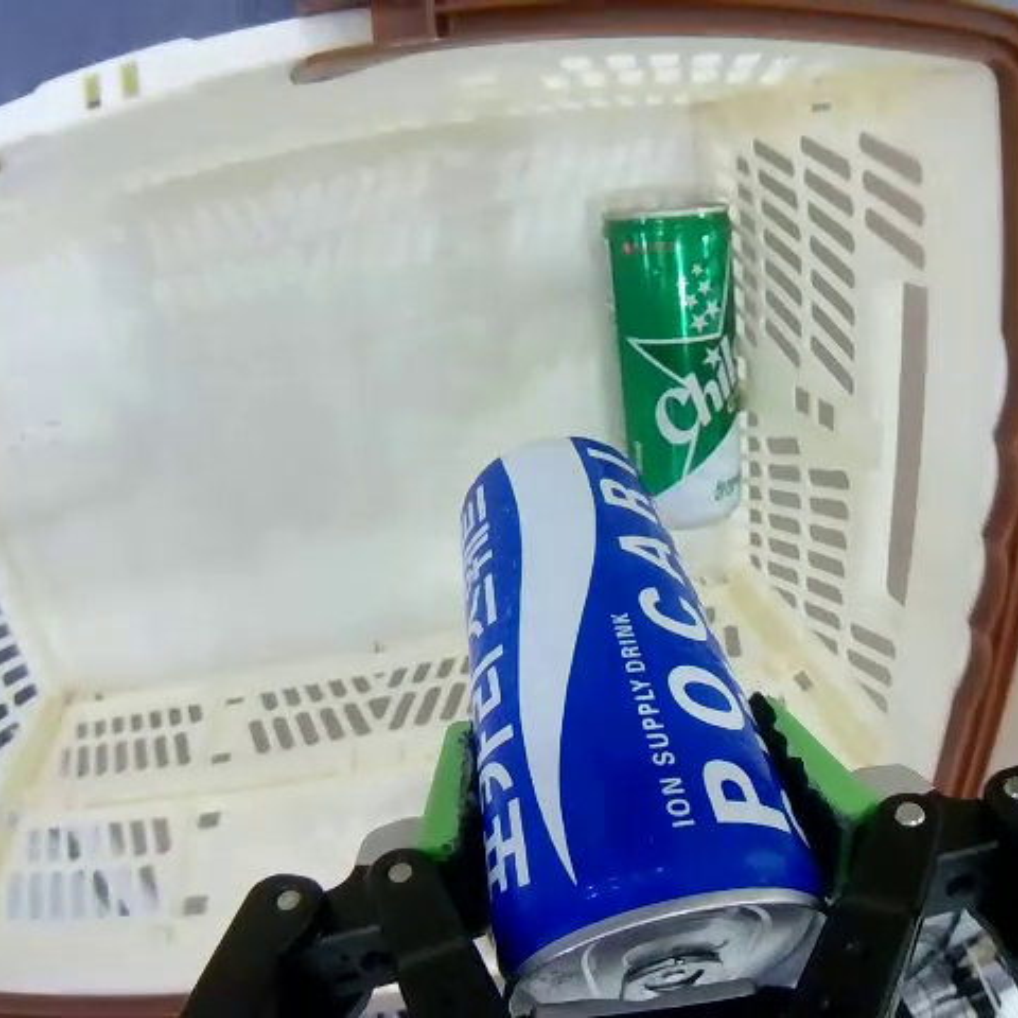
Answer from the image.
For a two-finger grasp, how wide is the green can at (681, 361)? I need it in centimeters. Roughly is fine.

5

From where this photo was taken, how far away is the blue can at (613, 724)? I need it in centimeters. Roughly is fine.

11

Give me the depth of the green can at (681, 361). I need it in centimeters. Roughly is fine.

29

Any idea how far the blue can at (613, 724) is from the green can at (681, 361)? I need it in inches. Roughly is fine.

8

